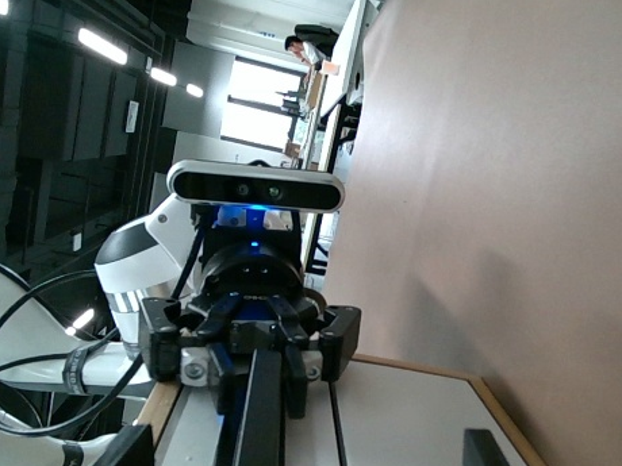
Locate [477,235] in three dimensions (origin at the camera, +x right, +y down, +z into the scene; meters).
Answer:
(0.138, 0.002, 0.425)

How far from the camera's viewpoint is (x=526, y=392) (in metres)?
0.302

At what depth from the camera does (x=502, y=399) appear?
1.077 feet

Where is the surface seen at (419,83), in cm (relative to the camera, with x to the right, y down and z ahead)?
(15.8, -21.6, 75.2)

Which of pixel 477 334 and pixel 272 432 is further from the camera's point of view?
pixel 477 334

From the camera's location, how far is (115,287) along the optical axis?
520 millimetres

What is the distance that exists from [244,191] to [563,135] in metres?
0.204

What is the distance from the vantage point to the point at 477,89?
1.634ft

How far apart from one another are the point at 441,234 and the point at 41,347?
0.450 meters

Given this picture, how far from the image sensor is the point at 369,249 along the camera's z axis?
2.871ft

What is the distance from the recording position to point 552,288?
297 mm

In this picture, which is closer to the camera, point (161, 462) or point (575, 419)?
point (161, 462)

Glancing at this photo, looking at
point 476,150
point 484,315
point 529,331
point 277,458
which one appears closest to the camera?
point 277,458

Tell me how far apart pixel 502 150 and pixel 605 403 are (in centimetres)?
23.0

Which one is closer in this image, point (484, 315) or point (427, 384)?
point (427, 384)

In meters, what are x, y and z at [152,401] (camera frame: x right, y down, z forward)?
(-0.074, 0.079, 0.246)

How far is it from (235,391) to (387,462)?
0.077 metres

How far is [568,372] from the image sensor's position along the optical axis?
265 millimetres

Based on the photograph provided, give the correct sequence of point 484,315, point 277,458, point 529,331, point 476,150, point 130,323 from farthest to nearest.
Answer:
point 130,323 → point 476,150 → point 484,315 → point 529,331 → point 277,458

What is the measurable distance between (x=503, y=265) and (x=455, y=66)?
1.024ft

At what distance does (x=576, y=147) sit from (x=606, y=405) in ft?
0.497

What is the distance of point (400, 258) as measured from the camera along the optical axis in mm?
657

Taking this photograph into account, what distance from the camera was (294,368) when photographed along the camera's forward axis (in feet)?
0.806
